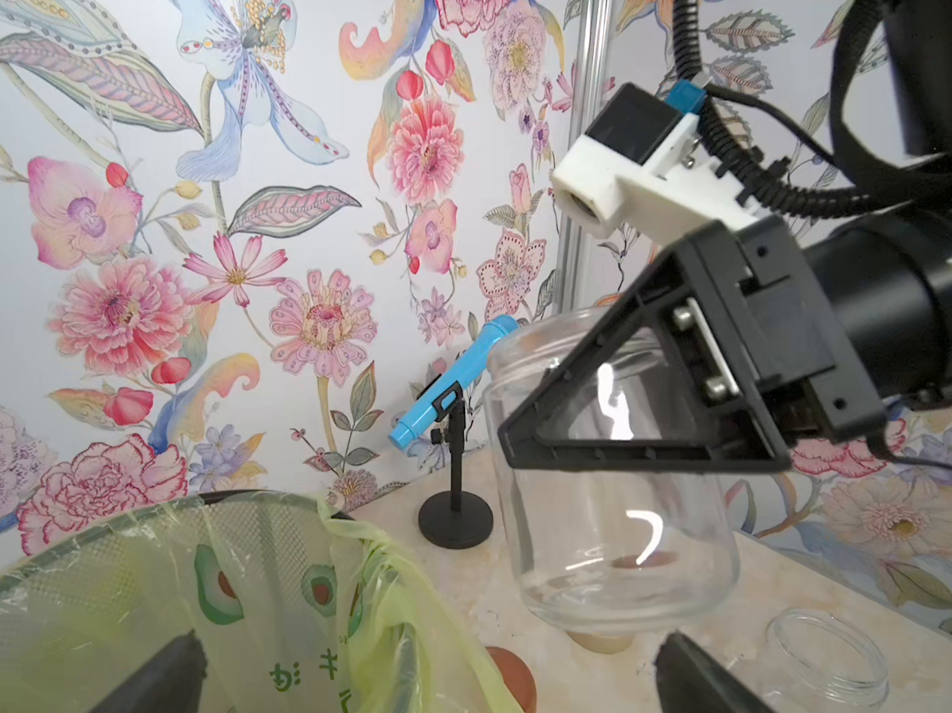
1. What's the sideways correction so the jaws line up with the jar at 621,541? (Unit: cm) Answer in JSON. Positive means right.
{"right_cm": 6}
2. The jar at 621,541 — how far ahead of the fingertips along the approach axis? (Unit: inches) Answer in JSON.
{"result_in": 2}
